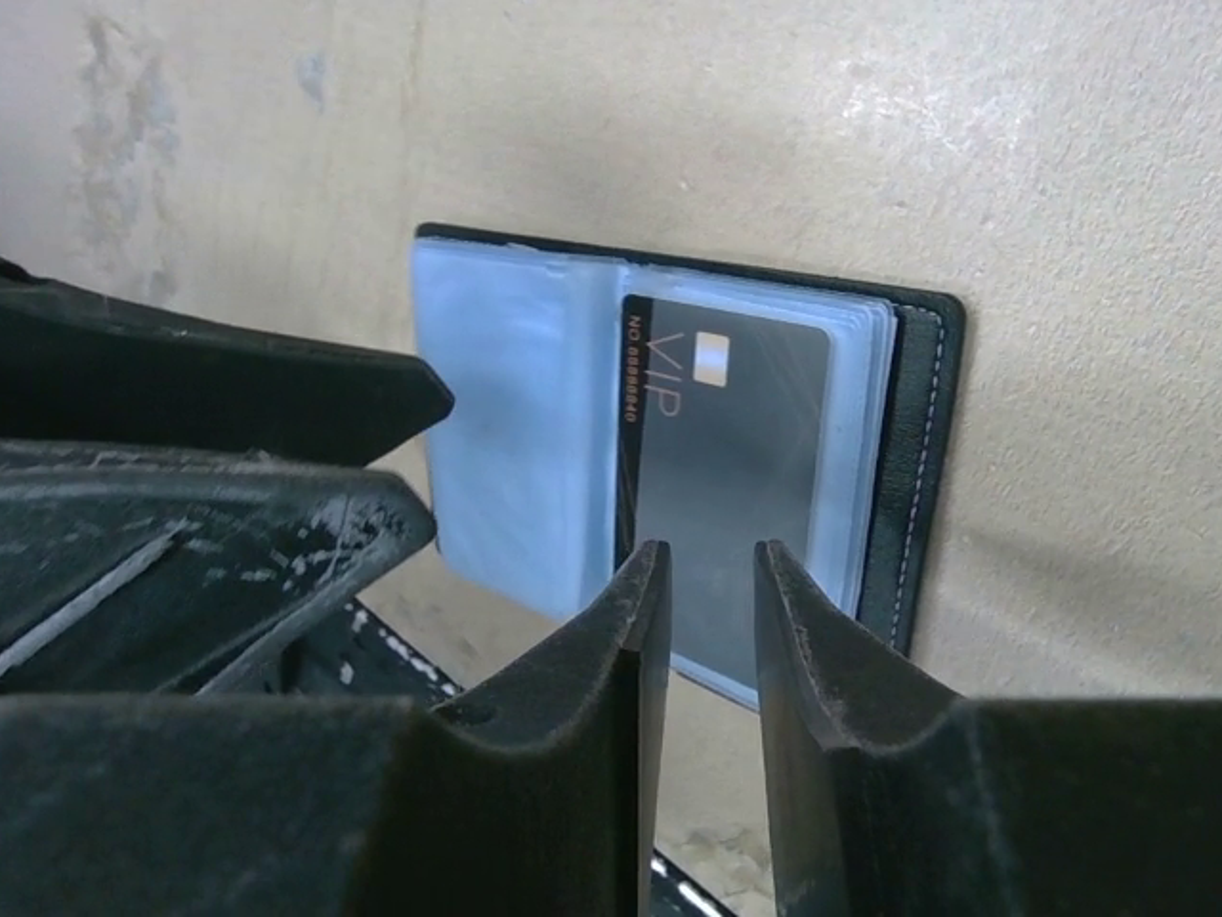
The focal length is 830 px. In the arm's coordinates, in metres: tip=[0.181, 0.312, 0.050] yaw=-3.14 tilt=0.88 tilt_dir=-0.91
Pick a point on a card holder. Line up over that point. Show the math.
Card holder: at (522, 457)
Where the gripper would land: (798, 517)
Error right in the image ≈ -0.081 m
Error up in the image ≈ 0.002 m
Image right, in the arm's axes = (cos(yaw), sin(yaw)) = (cos(-3.14), sin(-3.14)) = (-1.000, -0.002)
Image up, in the arm's axes = (-sin(yaw), cos(yaw)) = (0.002, -1.000)
Move = error right × image right + error up × image up = -0.081 × (-1.000, -0.002) + 0.002 × (0.002, -1.000) = (0.081, -0.002) m
Goal = tip + move = (0.181, 0.312) + (0.081, -0.002) = (0.262, 0.310) m
Distance to move = √(0.081² + (-0.002)²) = 0.081 m
Lined up already (within 0.02 m)? 0.081 ≥ 0.02, so no
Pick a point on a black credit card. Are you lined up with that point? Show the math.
Black credit card: at (724, 371)
Where the gripper would land: (798, 517)
Error right in the image ≈ -0.018 m
Error up in the image ≈ 0.029 m
Image right, in the arm's axes = (cos(yaw), sin(yaw)) = (cos(-3.14), sin(-3.14)) = (-1.000, -0.002)
Image up, in the arm's axes = (-sin(yaw), cos(yaw)) = (0.002, -1.000)
Move = error right × image right + error up × image up = -0.018 × (-1.000, -0.002) + 0.029 × (0.002, -1.000) = (0.018, -0.029) m
Goal = tip + move = (0.181, 0.312) + (0.018, -0.029) = (0.199, 0.283) m
Distance to move = √(0.018² + (-0.029)²) = 0.034 m
Lined up (within 0.02 m)? 0.034 ≥ 0.02, so no
